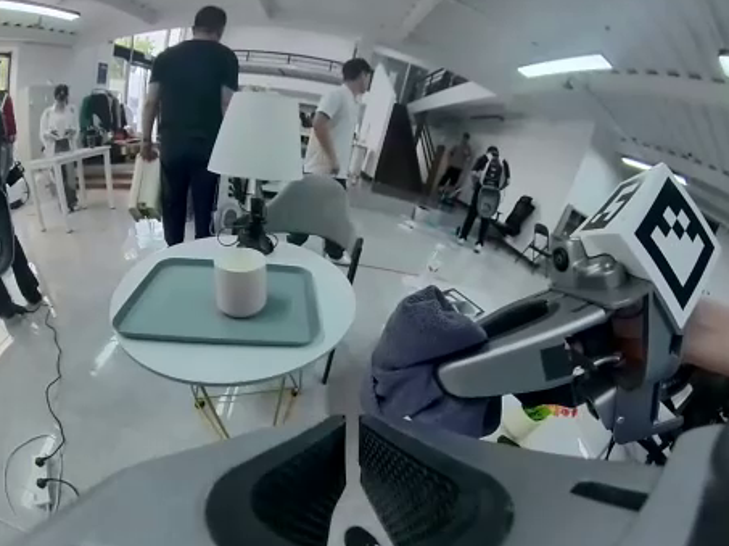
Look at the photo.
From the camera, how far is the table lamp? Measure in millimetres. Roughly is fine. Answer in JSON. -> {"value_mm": 404}
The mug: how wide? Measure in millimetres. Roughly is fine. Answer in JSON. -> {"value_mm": 79}
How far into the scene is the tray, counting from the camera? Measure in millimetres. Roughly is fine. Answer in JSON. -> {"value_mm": 357}
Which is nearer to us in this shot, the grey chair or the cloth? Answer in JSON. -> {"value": "cloth"}
